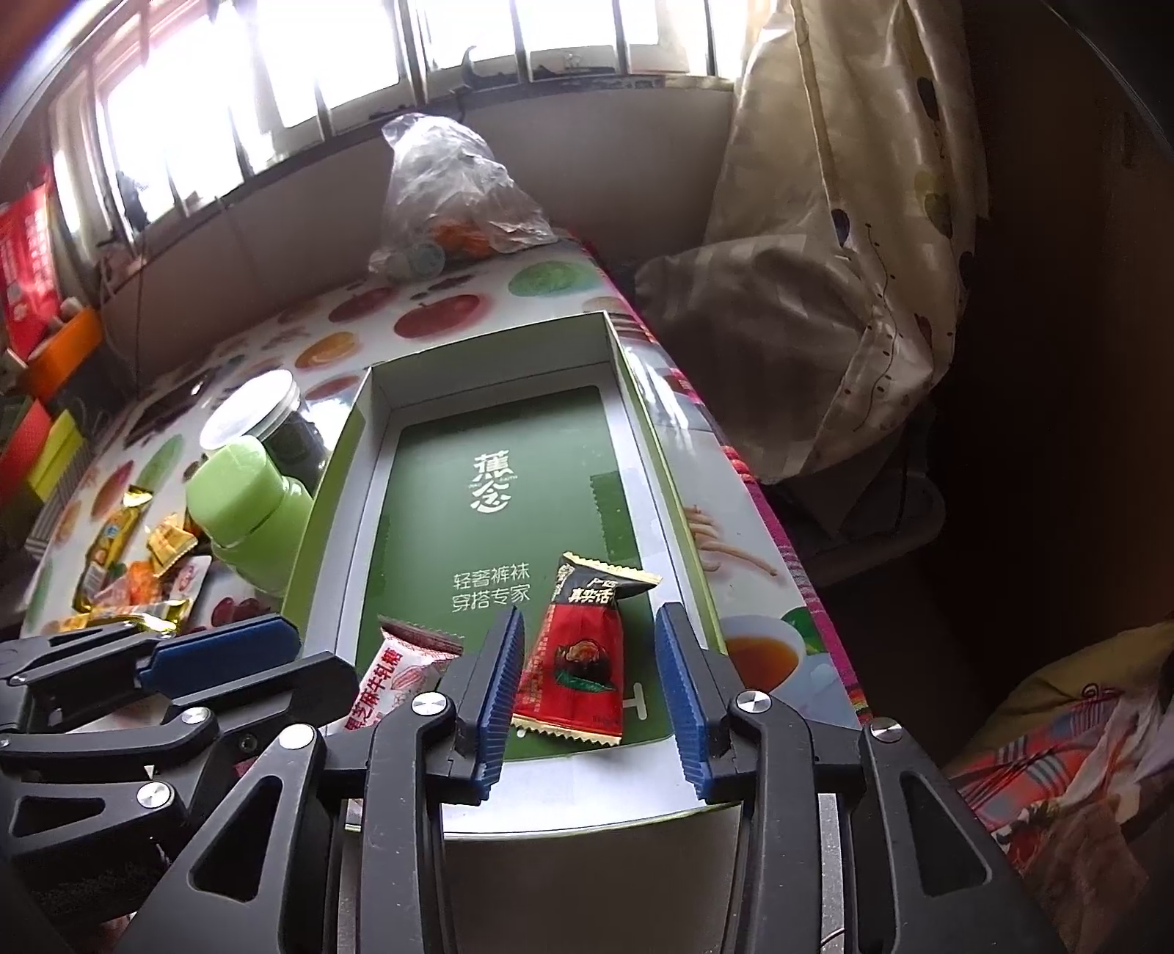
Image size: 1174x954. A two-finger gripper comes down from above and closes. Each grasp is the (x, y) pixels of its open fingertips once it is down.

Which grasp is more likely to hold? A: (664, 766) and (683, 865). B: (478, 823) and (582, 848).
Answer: A

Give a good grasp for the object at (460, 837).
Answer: [[569, 795], [580, 870]]

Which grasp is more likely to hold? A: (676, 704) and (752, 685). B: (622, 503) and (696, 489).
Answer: B

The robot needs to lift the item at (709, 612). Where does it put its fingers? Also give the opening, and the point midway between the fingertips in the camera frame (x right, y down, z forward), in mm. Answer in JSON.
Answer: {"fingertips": [[625, 481], [682, 471]], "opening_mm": 25, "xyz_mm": [29, -10, 188]}

